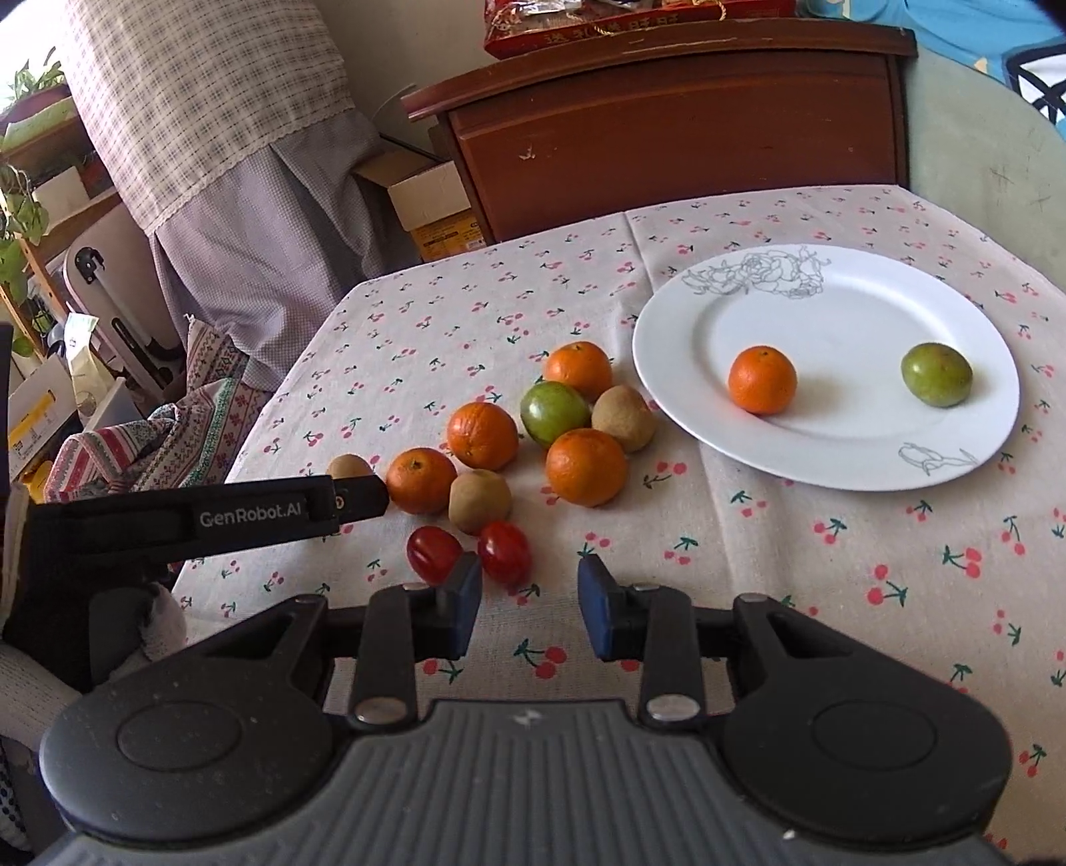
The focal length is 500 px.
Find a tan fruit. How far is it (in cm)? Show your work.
Pixel: (623, 416)
Edges: (599, 398), (652, 437)
Apparent size = √((652 − 599)² + (437 − 398)²) = 66 px
Real size ≈ 2.7 cm
Depth = focal length × real size ÷ apparent size = 500 × 2.7 ÷ 66 = 20.5 cm
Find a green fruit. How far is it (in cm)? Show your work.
Pixel: (553, 410)
Edges: (524, 425), (580, 395)
Apparent size = √((580 − 524)² + (425 − 395)²) = 64 px
Real size ≈ 2.8 cm
Depth = focal length × real size ÷ apparent size = 500 × 2.8 ÷ 64 = 21.9 cm
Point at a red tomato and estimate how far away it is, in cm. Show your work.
Pixel: (434, 548)
Edges: (417, 574), (445, 530)
Apparent size = √((445 − 417)² + (574 − 530)²) = 52 px
Real size ≈ 2.0 cm
Depth = focal length × real size ÷ apparent size = 500 × 2.0 ÷ 52 = 19.2 cm
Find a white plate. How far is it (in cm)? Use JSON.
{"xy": [841, 311], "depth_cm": 22.7}
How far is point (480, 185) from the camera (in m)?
0.438
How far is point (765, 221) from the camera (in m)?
0.327
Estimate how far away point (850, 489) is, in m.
0.158
